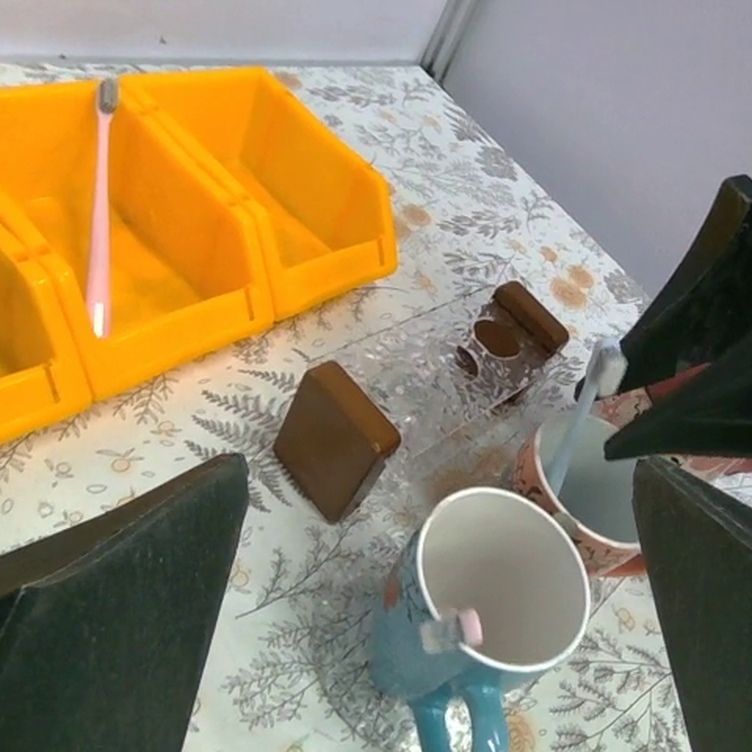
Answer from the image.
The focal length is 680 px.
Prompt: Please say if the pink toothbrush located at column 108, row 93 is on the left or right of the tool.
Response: Left, that's it.

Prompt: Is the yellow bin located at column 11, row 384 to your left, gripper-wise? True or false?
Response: true

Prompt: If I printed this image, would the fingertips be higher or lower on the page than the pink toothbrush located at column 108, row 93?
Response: The fingertips are lower in the image.

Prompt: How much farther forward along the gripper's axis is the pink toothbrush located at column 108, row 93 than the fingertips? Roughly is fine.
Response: I'd say 31 cm.

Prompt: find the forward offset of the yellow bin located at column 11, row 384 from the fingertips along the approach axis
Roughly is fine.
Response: 11 cm forward.

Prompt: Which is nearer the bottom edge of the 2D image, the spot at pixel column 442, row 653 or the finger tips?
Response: The spot at pixel column 442, row 653 is closer to the bottom edge than the finger tips.

